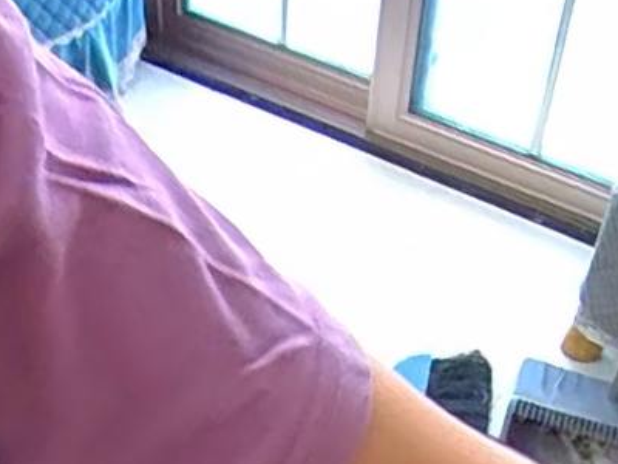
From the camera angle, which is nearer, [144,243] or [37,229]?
[37,229]

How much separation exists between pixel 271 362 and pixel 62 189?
62 mm

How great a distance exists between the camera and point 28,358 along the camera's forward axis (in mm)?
191

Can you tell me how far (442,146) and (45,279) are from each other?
1481 mm

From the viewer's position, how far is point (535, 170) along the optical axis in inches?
62.50

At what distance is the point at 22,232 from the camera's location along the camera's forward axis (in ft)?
0.583

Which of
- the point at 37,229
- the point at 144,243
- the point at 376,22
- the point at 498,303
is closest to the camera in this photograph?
the point at 37,229

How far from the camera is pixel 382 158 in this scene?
1.650 meters

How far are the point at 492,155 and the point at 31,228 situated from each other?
150.3 cm

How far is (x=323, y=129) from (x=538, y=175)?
408mm

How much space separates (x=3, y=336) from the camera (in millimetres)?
187

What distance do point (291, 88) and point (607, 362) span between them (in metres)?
0.813

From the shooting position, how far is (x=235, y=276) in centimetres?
21.9

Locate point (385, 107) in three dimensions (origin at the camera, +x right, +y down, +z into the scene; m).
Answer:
(0.136, -0.220, 1.652)

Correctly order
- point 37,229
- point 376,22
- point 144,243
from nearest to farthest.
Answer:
1. point 37,229
2. point 144,243
3. point 376,22

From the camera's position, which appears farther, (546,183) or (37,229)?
(546,183)

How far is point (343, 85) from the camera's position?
1.695 metres

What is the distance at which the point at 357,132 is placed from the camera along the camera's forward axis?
1.738 meters

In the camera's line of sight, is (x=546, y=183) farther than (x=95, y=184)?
Yes

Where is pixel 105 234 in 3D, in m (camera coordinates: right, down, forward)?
(-0.041, 0.000, 0.196)

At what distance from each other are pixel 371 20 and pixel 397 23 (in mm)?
81

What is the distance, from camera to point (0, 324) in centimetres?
18.4

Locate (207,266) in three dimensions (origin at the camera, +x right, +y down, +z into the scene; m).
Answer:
(-0.022, 0.008, 0.212)
